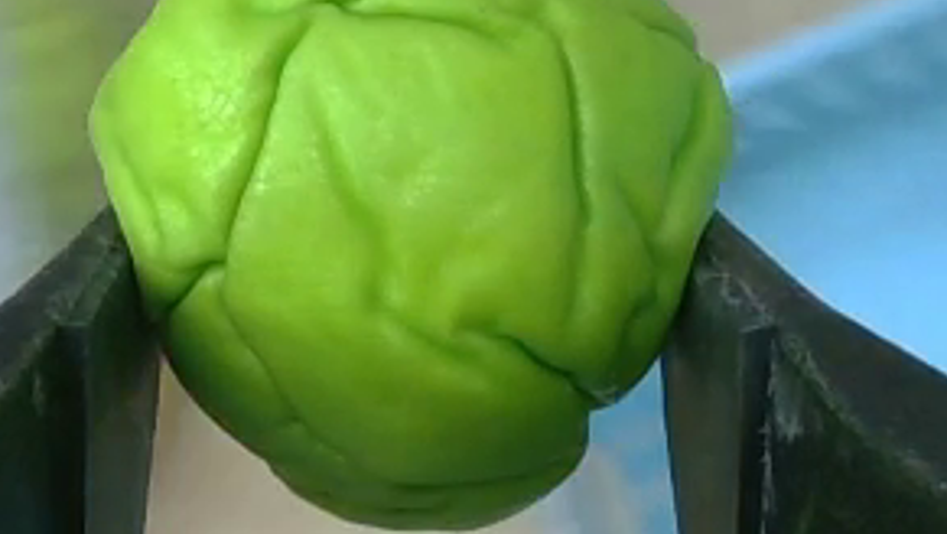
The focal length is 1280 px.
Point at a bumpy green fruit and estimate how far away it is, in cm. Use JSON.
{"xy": [411, 141], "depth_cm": 11.2}
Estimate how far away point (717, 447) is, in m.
0.111
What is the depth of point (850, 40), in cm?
28.2
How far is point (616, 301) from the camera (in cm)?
11.3
